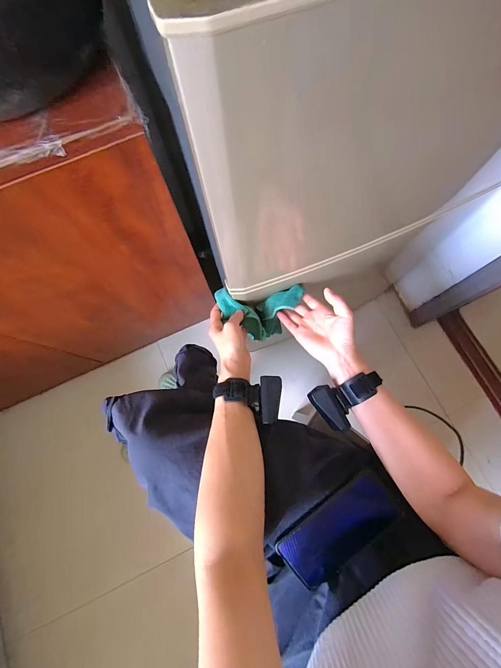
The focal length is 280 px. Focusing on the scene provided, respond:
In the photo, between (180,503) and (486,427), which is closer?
(180,503)

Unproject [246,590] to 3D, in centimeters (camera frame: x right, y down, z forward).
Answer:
(-0.4, 24.1, 26.7)

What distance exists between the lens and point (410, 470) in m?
0.365

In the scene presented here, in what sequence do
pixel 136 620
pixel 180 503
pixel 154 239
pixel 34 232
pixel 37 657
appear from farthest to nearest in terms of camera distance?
pixel 136 620 → pixel 37 657 → pixel 154 239 → pixel 34 232 → pixel 180 503

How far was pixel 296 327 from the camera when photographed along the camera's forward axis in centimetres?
48.0

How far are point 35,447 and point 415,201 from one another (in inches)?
59.34

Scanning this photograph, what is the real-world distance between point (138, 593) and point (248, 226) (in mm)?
1348

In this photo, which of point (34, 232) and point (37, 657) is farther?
point (37, 657)

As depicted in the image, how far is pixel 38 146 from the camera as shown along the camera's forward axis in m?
0.310

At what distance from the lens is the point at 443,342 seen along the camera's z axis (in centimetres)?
99.7

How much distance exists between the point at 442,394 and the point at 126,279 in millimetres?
1030

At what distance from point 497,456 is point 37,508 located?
1592mm

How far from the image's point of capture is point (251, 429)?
383 millimetres

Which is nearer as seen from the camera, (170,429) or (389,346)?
(170,429)

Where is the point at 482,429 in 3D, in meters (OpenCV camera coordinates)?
(0.766, 0.315, 0.937)

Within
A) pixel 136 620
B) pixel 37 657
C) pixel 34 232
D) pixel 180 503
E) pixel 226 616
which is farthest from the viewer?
pixel 136 620

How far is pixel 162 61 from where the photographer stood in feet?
1.216

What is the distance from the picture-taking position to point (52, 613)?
92.2 cm

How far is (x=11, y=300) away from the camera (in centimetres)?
52.2

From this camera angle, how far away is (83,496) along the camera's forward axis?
112.5cm

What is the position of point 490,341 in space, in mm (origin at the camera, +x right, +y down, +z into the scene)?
(934, 29, 1109)

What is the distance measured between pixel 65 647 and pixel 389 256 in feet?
5.266

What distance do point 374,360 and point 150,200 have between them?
0.951m
